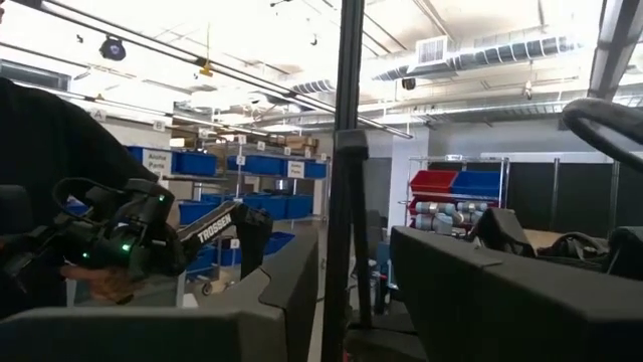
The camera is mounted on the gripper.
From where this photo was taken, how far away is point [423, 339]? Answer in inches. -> Approximately 3.2 in.
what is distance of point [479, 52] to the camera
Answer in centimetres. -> Approximately 334.9 cm.
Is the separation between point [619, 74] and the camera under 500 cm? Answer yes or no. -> Yes.
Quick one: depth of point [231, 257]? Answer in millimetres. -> Approximately 3564 mm.
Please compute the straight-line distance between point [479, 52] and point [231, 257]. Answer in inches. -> Approximately 134.7 in.
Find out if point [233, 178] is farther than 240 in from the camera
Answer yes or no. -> No.
